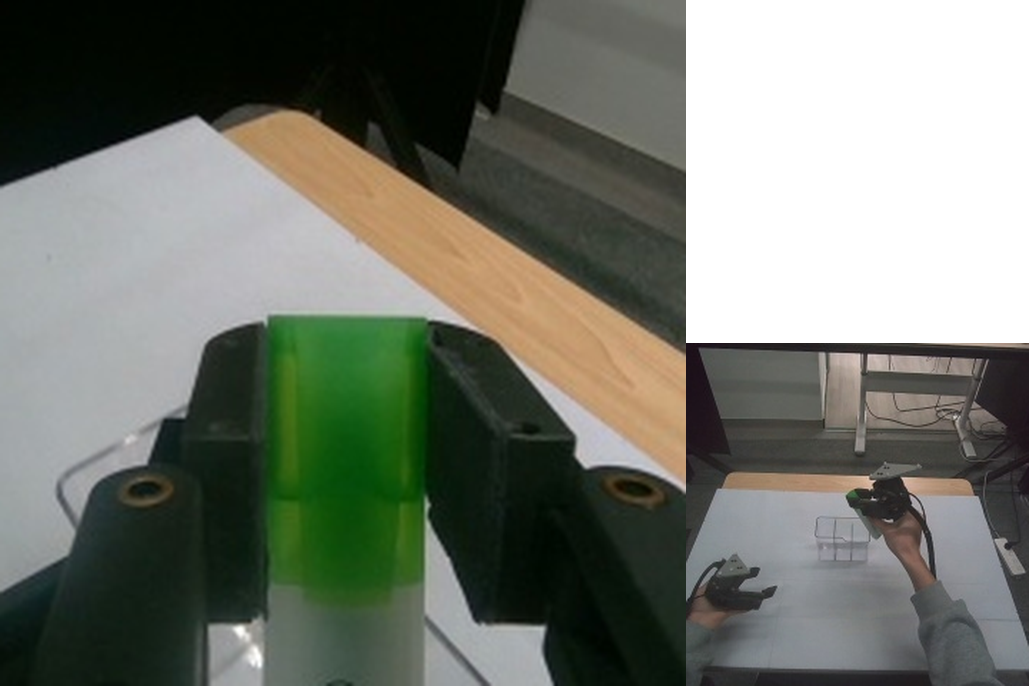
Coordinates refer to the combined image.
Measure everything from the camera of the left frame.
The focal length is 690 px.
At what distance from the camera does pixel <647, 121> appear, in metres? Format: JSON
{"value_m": 1.696}
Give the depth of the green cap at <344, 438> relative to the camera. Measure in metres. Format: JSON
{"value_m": 0.085}
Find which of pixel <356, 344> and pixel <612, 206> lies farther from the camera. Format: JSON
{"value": "pixel <612, 206>"}
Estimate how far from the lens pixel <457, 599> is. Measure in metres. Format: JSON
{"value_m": 0.286}
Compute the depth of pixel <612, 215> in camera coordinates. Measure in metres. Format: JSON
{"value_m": 1.672}
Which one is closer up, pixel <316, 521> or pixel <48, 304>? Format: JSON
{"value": "pixel <316, 521>"}
